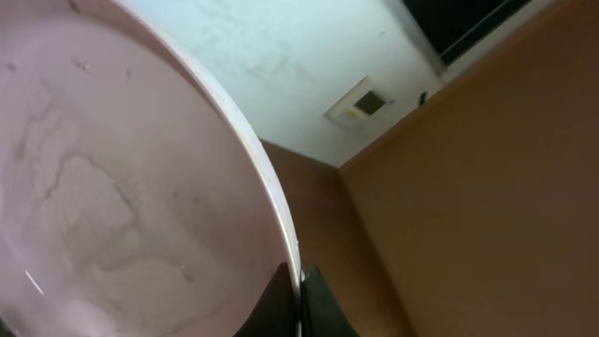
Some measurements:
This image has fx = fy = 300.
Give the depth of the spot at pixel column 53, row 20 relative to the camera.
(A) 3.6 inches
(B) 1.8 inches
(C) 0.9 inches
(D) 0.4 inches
A
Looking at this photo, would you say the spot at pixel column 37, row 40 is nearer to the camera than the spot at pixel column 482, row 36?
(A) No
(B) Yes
B
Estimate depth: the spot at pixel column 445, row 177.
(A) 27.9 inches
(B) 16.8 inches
A
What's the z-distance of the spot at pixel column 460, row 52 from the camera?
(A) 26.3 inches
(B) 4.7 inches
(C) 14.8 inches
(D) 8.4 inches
A
